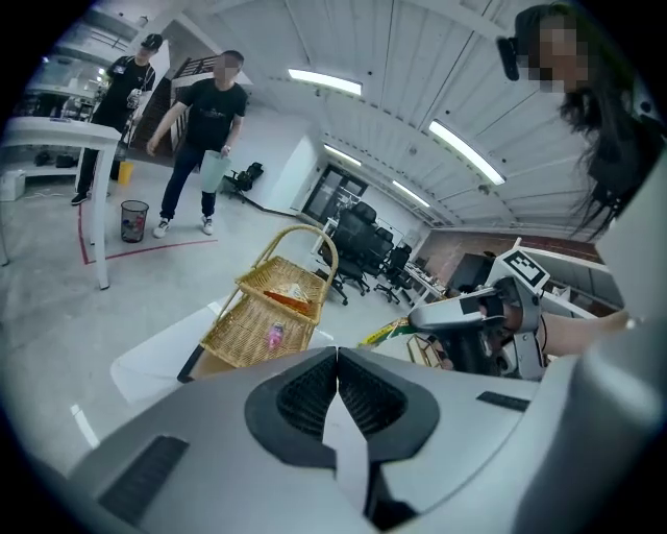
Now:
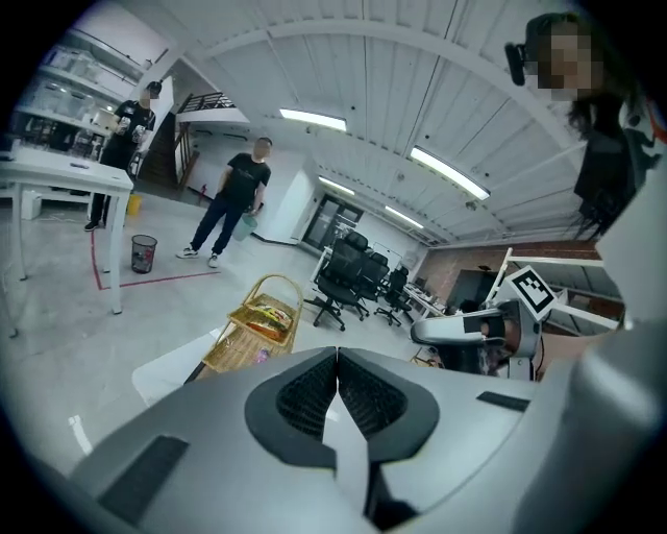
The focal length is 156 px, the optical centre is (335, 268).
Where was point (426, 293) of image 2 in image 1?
[427, 273]
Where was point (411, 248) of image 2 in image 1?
[414, 227]
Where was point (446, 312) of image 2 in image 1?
[446, 294]
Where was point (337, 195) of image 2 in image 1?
[341, 166]
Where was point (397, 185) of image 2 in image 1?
[408, 159]
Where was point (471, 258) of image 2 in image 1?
[476, 243]
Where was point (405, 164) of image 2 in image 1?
[420, 138]
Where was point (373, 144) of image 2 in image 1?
[387, 113]
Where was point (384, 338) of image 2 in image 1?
[383, 315]
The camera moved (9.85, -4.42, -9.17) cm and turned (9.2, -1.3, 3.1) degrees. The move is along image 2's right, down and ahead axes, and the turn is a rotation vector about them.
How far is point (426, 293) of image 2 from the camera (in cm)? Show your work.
Match in image 1: (427, 273)
Lens distortion: too large to triangulate
Depth ~ 380.1 cm
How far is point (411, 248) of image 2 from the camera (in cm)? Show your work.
Match in image 1: (414, 227)
Lens distortion: small
With the camera's turn undone = (414, 227) rotated by (-9.2, 1.3, -3.1) degrees = (414, 248)
Parallax in x = 414 - 411 = 3 px, too small to triangulate
Depth ~ 472.6 cm
